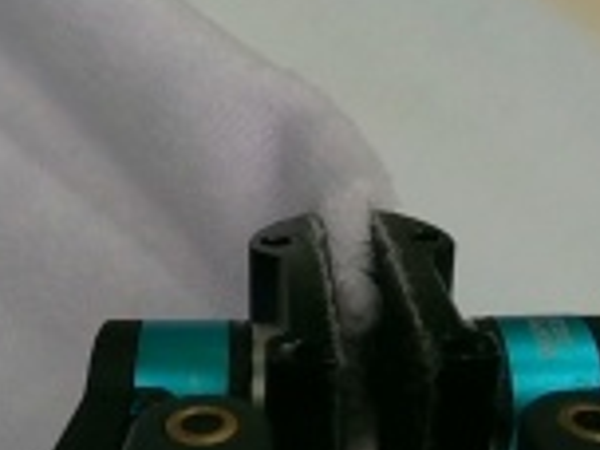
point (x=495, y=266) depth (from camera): 218 millimeters
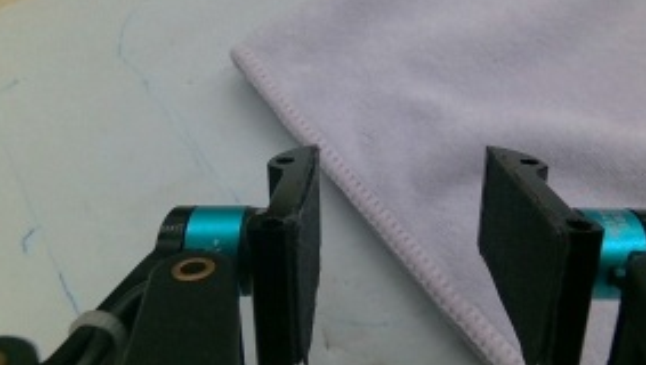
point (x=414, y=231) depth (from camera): 150 millimeters
